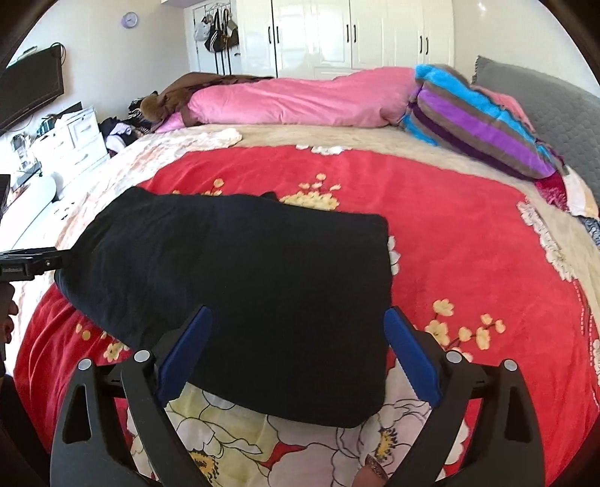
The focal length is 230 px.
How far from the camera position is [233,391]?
0.457ft

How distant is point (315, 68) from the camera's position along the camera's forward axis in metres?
1.887

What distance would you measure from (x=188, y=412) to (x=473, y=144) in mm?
799

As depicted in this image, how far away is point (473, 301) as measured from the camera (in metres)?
0.189

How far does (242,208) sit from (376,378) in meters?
0.239

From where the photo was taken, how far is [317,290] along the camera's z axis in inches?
7.96

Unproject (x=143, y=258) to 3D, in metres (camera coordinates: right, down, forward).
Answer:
(-0.183, 0.014, 0.228)

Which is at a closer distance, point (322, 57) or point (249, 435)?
point (249, 435)

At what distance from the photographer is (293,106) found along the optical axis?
0.656m

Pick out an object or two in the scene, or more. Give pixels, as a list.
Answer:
- striped pillow (479, 124)

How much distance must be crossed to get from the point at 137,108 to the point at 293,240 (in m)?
2.386

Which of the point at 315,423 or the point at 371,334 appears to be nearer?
the point at 315,423

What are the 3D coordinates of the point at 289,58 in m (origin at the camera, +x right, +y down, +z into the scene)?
(-0.093, -1.987, 1.833)

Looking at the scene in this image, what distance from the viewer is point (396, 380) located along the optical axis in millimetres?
143

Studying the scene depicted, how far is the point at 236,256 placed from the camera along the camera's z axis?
231mm

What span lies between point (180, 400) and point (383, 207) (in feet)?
1.080

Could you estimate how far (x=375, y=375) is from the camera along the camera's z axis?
13.7cm

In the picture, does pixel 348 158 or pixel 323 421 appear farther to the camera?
pixel 348 158
